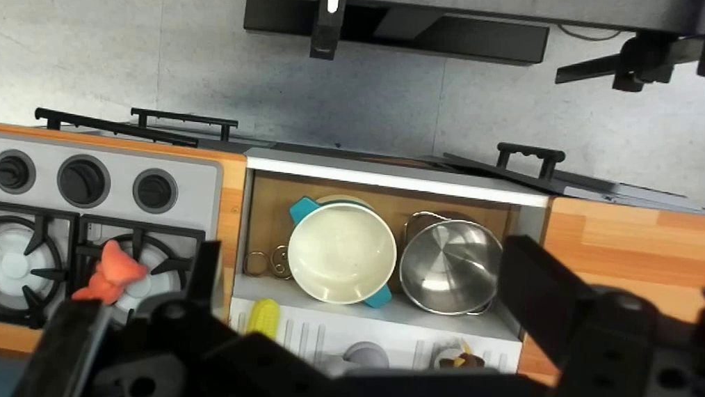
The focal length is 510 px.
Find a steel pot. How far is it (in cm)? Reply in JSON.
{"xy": [451, 268], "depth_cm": 63.1}
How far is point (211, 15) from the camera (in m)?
1.117
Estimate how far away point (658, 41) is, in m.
0.409
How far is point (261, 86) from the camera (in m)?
1.141
